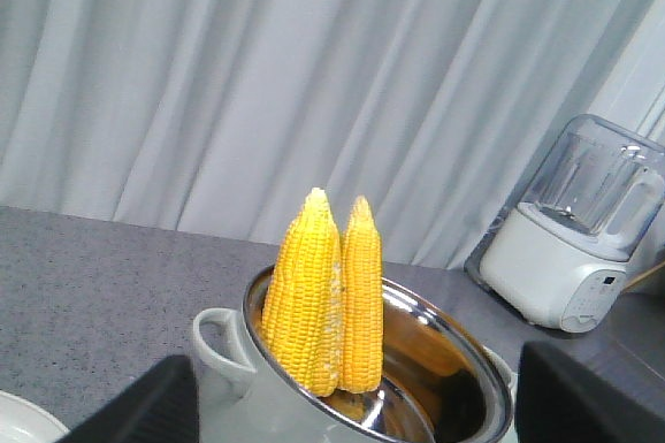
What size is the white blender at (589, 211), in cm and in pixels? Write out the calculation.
True span ≈ 35.7 cm
Edge pixels: (525, 315), (637, 135)
Span in the image = √((637 - 525)² + (315 - 135)²) = 212 px
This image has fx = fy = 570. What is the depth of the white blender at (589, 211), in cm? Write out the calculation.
Depth = focal length × true span / span in the image = 570 × 35.7 / 212 = 96.0 cm
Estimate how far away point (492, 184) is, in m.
1.031
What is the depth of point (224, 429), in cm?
41.2
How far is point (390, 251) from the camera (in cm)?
100.5
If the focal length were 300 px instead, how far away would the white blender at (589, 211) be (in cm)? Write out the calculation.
Depth = focal length × true span / span in the image = 300 × 35.7 / 212 = 50.5 cm
